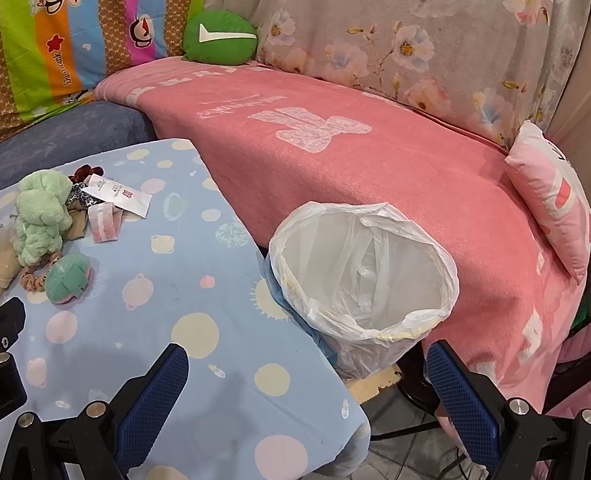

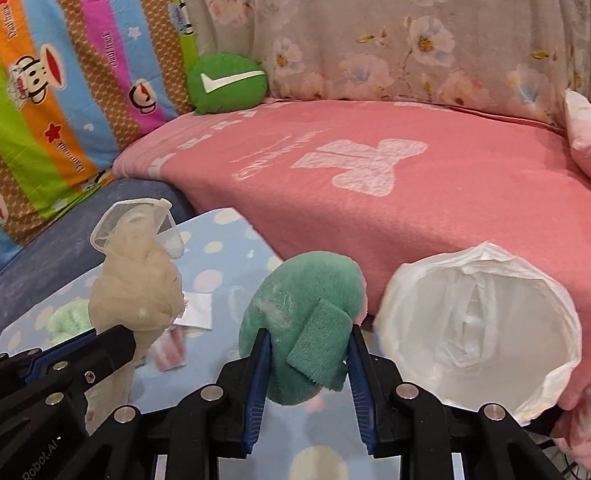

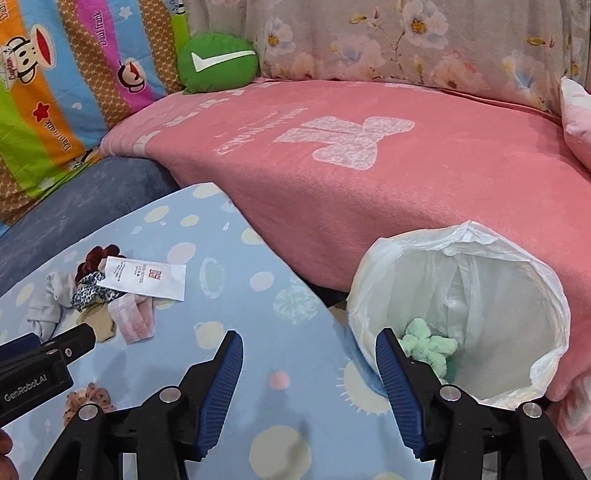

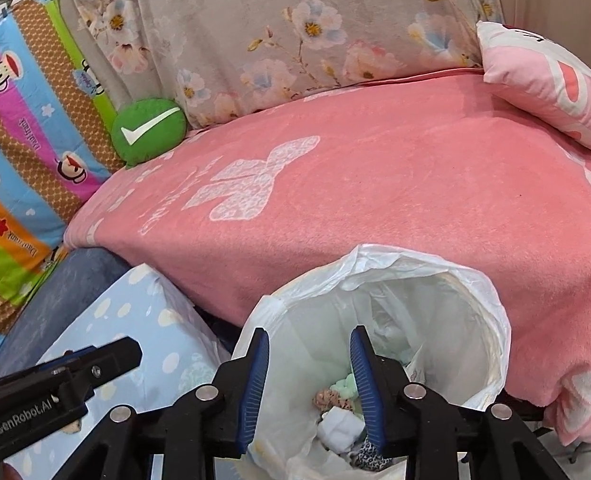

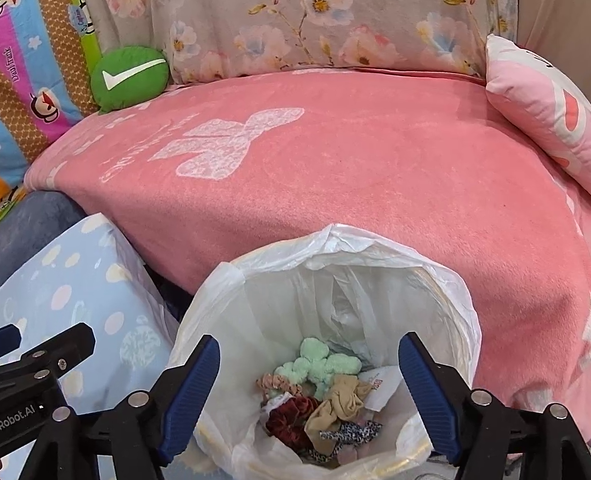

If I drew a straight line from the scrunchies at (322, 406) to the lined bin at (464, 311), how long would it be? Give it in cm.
19.9 cm

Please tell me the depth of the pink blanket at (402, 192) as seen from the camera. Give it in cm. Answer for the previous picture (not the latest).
34.9 cm

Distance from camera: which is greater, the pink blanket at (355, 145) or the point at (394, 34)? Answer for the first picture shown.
the point at (394, 34)

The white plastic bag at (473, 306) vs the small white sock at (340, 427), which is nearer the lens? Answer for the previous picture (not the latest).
the white plastic bag

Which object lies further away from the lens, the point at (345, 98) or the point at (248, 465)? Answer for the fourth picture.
the point at (345, 98)

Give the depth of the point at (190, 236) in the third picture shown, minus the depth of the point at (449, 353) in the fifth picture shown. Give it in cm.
21.7 cm

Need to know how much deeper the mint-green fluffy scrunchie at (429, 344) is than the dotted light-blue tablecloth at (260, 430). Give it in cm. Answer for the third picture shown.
19.5 cm

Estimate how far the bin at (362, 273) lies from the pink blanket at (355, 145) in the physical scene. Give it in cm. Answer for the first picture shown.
27.8 cm

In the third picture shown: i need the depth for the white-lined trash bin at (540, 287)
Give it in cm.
25.9 cm

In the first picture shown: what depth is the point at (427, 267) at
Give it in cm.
41.8 cm

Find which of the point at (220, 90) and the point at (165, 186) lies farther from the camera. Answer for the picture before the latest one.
the point at (220, 90)

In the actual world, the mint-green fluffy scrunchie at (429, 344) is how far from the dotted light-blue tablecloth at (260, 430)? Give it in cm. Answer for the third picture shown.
30.9 cm

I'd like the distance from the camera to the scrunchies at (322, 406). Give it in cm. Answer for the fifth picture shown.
30.5 cm

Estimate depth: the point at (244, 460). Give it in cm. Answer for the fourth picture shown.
20.3 cm

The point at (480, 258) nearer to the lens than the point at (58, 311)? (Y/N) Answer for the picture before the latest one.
Y

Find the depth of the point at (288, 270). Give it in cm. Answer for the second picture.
12.7 cm

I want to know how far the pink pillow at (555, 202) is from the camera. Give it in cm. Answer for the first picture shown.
48.8 cm

